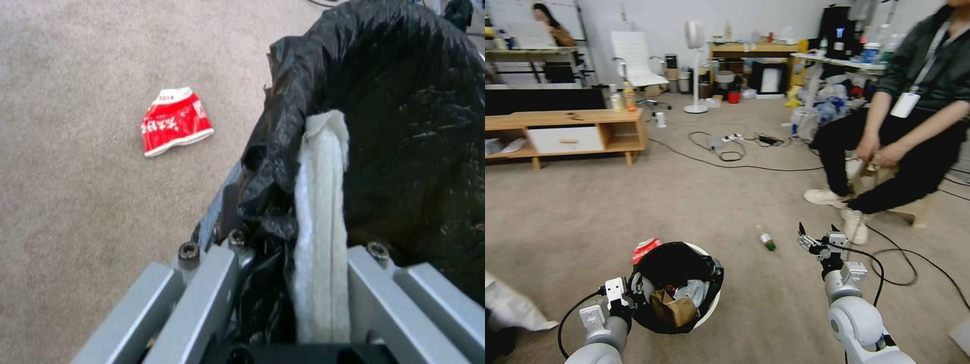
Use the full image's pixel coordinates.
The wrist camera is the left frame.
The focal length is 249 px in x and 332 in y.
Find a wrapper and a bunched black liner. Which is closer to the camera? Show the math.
Wrapper: pixel (174, 122), depth ~ 54.9 cm
Bunched black liner: pixel (273, 167), depth ~ 9.1 cm
Depths: 9.1 < 54.9
Answer: bunched black liner
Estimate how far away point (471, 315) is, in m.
0.068
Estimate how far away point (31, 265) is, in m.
0.372
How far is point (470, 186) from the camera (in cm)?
17.9
